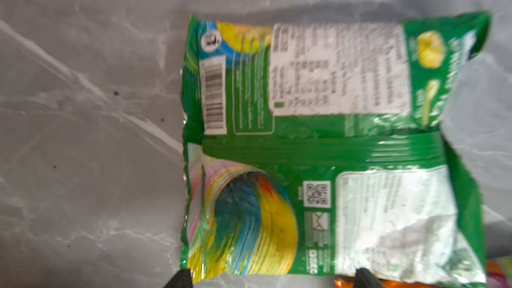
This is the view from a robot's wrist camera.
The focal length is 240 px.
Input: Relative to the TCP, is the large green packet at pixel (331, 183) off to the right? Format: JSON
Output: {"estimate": true}
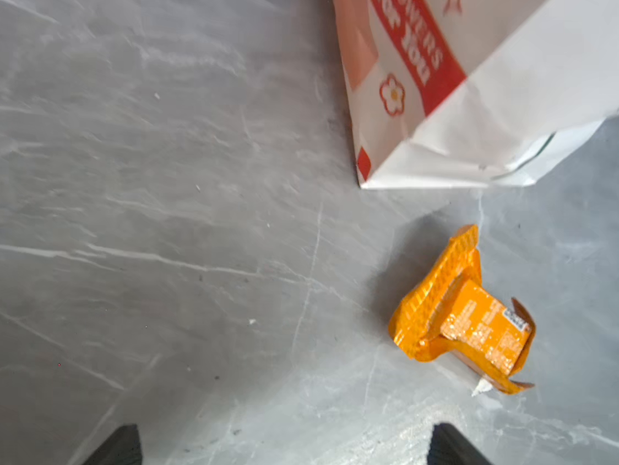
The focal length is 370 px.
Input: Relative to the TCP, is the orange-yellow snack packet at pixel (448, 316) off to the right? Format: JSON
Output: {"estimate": true}
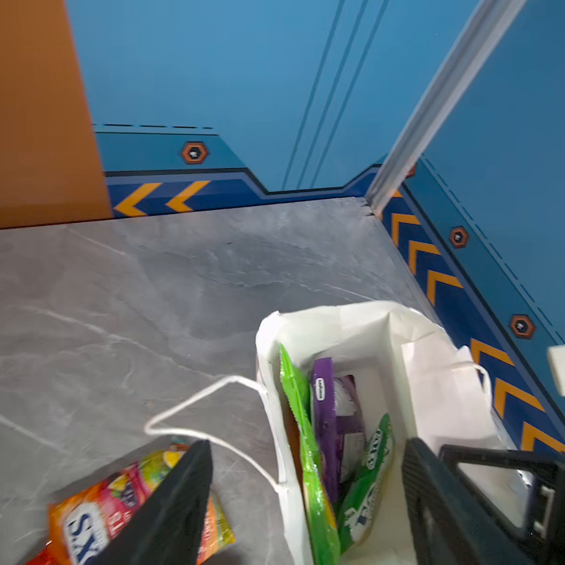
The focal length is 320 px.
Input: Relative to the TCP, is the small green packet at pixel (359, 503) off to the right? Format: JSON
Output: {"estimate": true}
